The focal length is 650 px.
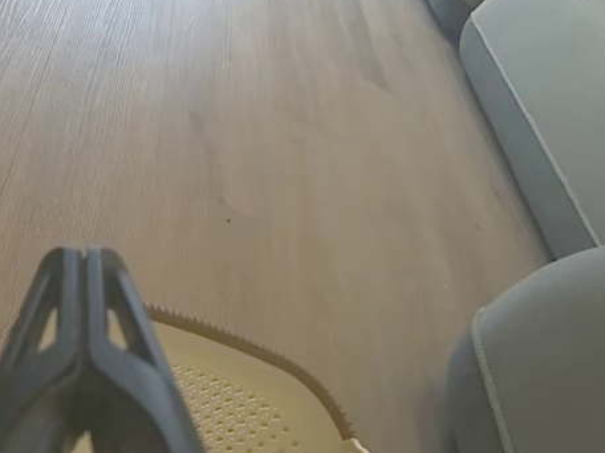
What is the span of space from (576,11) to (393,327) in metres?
0.999

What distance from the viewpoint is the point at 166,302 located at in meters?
0.733

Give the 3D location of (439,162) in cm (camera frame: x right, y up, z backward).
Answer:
(26.3, 13.3, -144.8)

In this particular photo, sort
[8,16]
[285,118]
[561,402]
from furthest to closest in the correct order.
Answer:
[285,118]
[8,16]
[561,402]

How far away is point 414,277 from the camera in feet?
3.630

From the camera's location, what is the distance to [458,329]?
108.8cm

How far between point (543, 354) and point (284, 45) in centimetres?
82.4

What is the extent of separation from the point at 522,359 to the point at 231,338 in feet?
1.249

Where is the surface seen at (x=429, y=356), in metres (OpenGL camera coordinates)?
(0.163, -0.178, -0.991)

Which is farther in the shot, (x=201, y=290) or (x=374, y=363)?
(x=374, y=363)

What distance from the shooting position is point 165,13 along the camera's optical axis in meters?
1.156

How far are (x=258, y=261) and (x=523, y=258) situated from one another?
67.3cm

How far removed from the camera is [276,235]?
94.6 centimetres

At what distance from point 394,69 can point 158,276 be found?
42.15 inches

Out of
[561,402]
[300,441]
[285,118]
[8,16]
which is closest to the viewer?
[300,441]

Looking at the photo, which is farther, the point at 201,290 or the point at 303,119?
the point at 303,119

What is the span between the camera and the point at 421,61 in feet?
5.871

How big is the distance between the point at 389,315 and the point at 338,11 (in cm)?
95.6

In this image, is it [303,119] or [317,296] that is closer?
[317,296]

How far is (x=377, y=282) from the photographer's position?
3.383 ft

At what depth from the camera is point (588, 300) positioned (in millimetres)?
768

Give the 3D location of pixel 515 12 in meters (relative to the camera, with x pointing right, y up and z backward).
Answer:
(0.501, 0.527, -1.766)

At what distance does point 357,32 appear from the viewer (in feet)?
5.454
